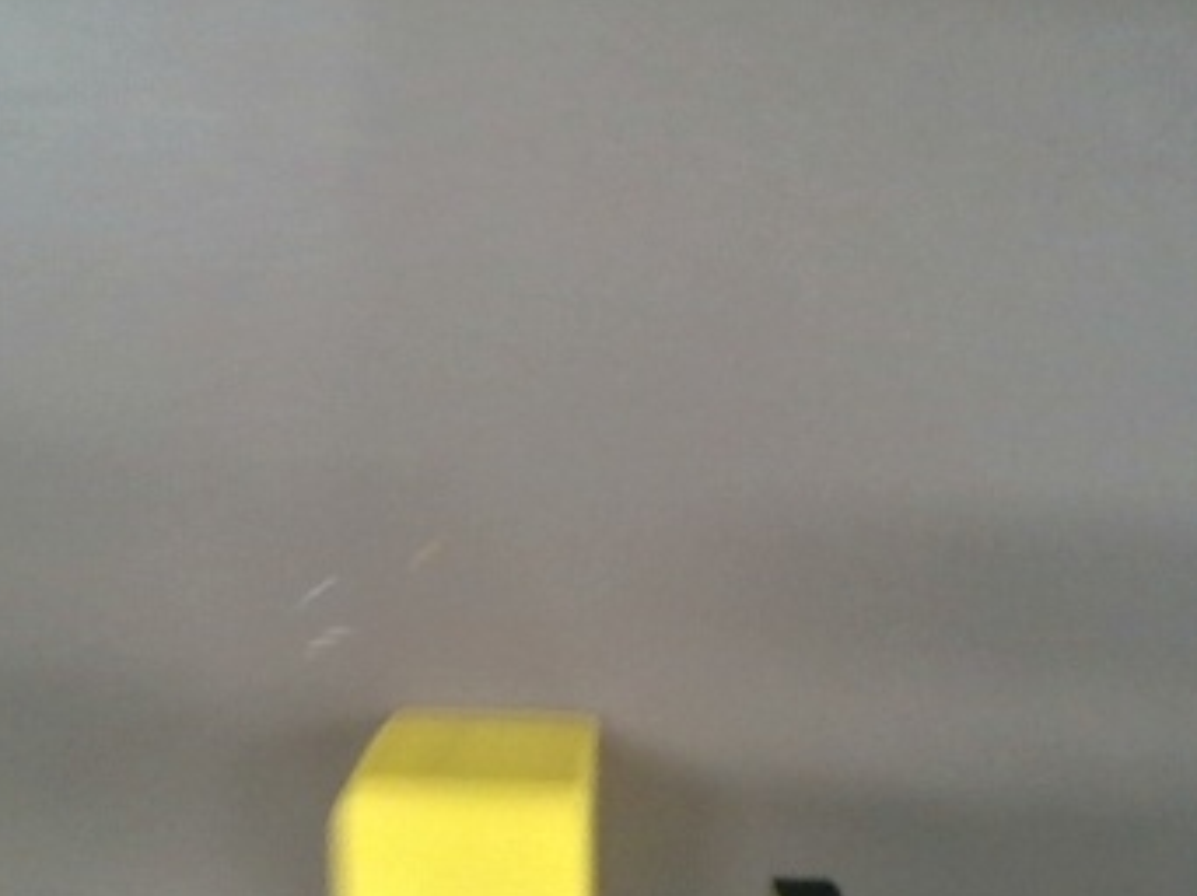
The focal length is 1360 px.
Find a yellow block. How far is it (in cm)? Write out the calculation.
Location: (467, 806)
Endpoints: (329, 873), (592, 879)
Size in the image = sqrt((592 - 329)**2 + (879 - 873)**2) = 263 px
Actual size ~ 5.2 cm
Distance from the camera = focal length * actual size / size in the image = 1360 * 5.2 / 263 = 26.9 cm
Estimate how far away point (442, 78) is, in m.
0.305
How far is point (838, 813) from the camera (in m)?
0.312
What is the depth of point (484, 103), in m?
0.305
